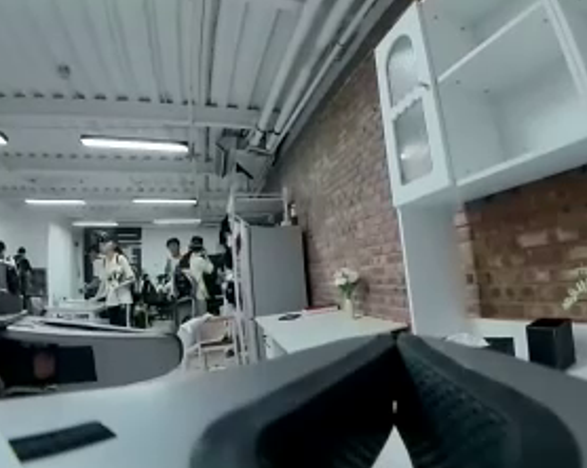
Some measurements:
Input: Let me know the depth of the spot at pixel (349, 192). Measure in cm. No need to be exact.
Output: 212 cm from the camera.
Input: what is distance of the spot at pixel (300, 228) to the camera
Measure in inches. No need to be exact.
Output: About 123 in.
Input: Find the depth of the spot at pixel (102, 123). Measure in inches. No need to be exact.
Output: The depth is 134 in.
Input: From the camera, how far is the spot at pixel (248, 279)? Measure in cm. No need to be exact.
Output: About 290 cm from the camera.
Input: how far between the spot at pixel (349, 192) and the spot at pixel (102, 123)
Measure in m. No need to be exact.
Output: Just about 2.98 m.
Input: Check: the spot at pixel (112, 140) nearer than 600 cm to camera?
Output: yes
